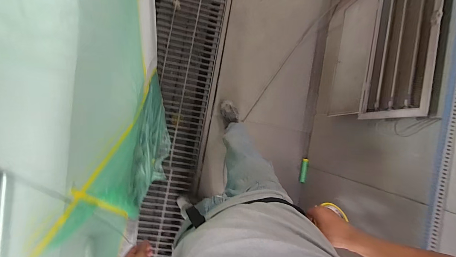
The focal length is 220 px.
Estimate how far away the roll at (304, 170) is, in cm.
154.3
